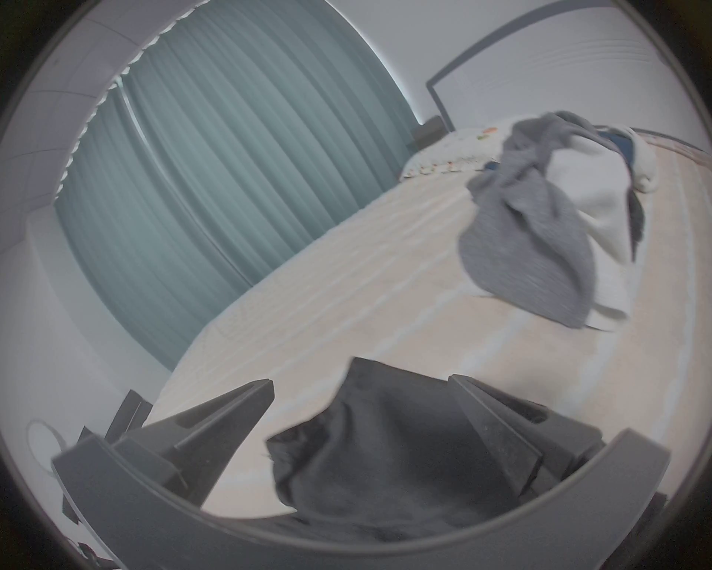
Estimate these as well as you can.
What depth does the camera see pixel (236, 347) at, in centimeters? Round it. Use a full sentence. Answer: The camera sees pixel (236, 347) at a depth of 45 centimeters.
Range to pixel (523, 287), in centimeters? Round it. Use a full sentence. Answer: From the viewpoint of this photo, pixel (523, 287) is 13 centimeters away.
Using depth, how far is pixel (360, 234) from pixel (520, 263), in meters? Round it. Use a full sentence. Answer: Between pixel (360, 234) and pixel (520, 263), the distance is 0.50 meters.
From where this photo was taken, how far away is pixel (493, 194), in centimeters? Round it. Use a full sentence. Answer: Along the camera's viewing axis, pixel (493, 194) is 17 centimeters out.
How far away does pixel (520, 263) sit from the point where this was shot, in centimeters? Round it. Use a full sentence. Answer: Pixel (520, 263) sits 13 centimeters from the camera.
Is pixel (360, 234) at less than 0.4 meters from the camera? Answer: no
